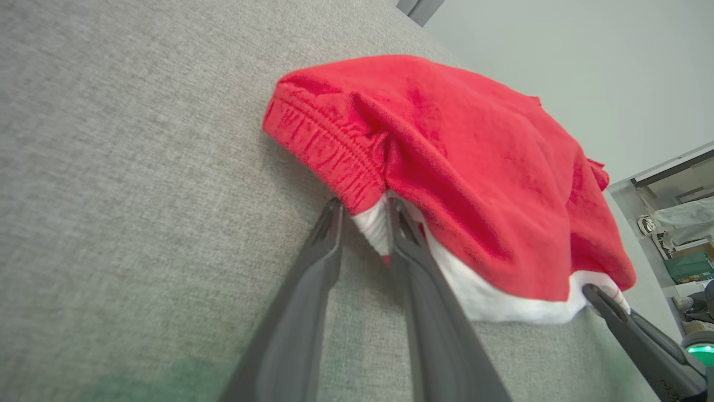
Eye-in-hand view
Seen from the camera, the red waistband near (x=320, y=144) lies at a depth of 10 centimeters.
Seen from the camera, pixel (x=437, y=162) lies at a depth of 10 centimeters.
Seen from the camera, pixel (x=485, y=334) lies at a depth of 14 centimeters.
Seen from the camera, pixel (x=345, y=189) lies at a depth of 10 centimeters.
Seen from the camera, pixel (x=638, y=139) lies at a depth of 78 centimeters.
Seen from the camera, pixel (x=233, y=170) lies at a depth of 10 centimeters.
